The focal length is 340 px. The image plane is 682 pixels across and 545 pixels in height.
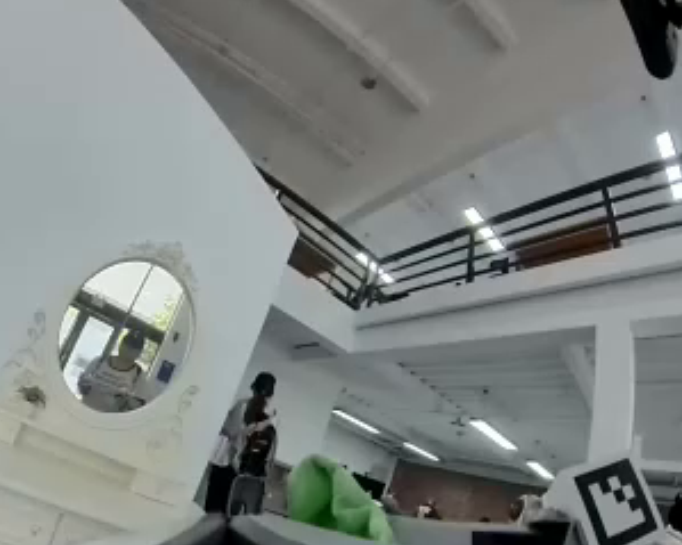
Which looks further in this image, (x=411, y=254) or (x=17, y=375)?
(x=411, y=254)

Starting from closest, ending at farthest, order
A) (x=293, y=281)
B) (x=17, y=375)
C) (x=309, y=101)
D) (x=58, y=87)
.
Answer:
(x=17, y=375) < (x=58, y=87) < (x=293, y=281) < (x=309, y=101)

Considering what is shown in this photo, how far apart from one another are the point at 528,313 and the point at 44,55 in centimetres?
353.8

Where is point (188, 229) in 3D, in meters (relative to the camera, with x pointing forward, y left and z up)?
(1.303, 0.595, 0.194)

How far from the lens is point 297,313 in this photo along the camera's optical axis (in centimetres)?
358.0

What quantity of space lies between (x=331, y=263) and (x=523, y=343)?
2261mm

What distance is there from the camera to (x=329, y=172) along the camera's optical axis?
21.316ft

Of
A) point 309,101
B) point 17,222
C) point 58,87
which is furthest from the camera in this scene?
point 309,101

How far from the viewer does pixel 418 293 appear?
393.2 cm

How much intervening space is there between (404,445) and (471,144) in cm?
517.6

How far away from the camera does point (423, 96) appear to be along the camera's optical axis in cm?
525.8

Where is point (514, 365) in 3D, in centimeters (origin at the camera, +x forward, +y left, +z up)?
(375.8, -194.8, -93.9)

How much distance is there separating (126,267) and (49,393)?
52.1 centimetres

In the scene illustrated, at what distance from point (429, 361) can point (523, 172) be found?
10.565 feet

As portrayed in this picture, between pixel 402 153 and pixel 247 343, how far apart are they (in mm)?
4870

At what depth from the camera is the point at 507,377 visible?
404.3cm

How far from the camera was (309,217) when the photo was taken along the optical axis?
4.56 m

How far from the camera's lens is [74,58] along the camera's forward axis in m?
1.16

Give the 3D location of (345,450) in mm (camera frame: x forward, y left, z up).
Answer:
(5636, -213, -3083)

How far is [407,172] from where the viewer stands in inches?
209.60

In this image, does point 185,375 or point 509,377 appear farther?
point 509,377

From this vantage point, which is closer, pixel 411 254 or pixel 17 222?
pixel 17 222

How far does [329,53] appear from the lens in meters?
4.94
